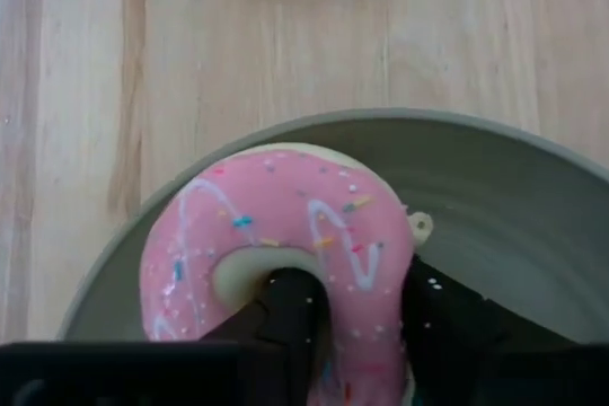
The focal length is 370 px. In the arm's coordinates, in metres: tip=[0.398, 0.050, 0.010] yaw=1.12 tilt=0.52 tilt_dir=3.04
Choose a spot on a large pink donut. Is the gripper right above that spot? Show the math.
Large pink donut: at (277, 199)
Where the gripper would land: (356, 266)
Error right in the picture ≈ -0.015 m
Error up in the picture ≈ 0.016 m
Picture right, in the arm's axes = (cos(yaw), sin(yaw)) = (cos(1.12), sin(1.12)) = (0.436, 0.900)
Picture up, in the arm's axes = (-sin(yaw), cos(yaw)) = (-0.900, 0.436)
Move = error right × picture right + error up × picture up = -0.015 × (0.436, 0.900) + 0.016 × (-0.900, 0.436) = (-0.021, -0.007) m
New position = tip + move = (0.398, 0.050) + (-0.021, -0.007) = (0.377, 0.043) m
Length of the move = √((-0.021)² + (-0.007)²) = 0.022 m
Lined up (within 0.02 m)? 0.022 ≥ 0.02, so no
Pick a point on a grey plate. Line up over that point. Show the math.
Grey plate: at (553, 238)
Where the gripper would land: (356, 266)
Error right in the picture ≈ 0.057 m
Error up in the picture ≈ 0.009 m
Picture right, in the arm's axes = (cos(yaw), sin(yaw)) = (cos(1.12), sin(1.12)) = (0.436, 0.900)
Picture up, in the arm's axes = (-sin(yaw), cos(yaw)) = (-0.900, 0.436)
Move = error right × picture right + error up × picture up = 0.057 × (0.436, 0.900) + 0.009 × (-0.900, 0.436) = (0.017, 0.055) m
New position = tip + move = (0.398, 0.050) + (0.017, 0.055) = (0.415, 0.105) m
Length of the move = √(0.017² + 0.055²) = 0.058 m
Lined up before the move (within 0.02 m)? 0.058 ≥ 0.02, so no
